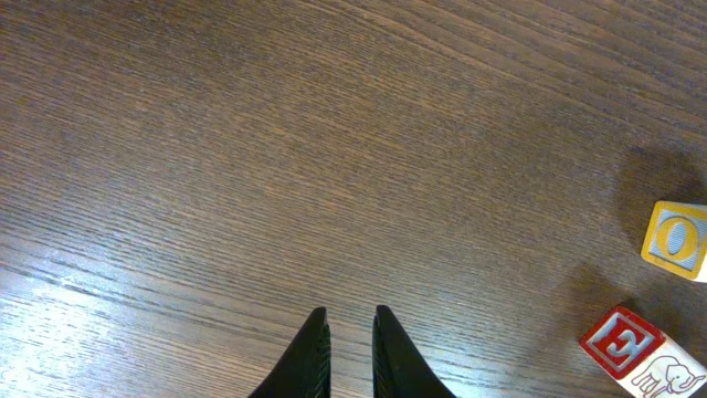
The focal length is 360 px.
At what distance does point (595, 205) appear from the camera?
17.5cm

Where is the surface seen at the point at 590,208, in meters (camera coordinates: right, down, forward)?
(0.116, 0.004, 0.176)

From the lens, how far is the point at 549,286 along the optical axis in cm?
18.4

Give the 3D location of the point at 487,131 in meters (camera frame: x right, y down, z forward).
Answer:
(0.062, -0.032, 0.167)

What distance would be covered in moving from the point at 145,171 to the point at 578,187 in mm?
208

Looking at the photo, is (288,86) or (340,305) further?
(340,305)

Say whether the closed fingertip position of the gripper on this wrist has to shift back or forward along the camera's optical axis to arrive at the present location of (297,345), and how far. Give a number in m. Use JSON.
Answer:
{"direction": "back", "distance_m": 0.023}

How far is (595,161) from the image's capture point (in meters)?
0.171

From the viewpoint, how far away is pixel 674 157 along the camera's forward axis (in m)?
0.171

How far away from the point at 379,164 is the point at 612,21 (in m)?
0.122

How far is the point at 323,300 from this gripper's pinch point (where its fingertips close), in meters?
0.091

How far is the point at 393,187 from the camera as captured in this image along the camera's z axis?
17.2cm

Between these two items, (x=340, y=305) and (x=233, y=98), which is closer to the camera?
(x=233, y=98)

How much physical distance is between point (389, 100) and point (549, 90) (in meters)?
0.074

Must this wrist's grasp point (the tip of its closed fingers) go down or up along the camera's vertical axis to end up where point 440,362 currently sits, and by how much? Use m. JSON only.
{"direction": "down", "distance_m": 0.053}

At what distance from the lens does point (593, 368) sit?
19.4 centimetres

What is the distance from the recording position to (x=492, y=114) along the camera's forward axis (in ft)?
0.545

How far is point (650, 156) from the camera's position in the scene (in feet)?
0.561

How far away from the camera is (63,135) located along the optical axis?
0.539ft

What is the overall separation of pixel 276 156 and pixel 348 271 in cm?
6.6

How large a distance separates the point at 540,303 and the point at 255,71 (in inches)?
7.15

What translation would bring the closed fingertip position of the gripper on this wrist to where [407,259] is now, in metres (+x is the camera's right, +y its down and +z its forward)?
(0.027, -0.004, 0.084)

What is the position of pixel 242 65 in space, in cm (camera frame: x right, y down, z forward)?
(-5.0, -6.0, 16.0)

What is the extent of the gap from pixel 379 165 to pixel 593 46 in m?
0.111
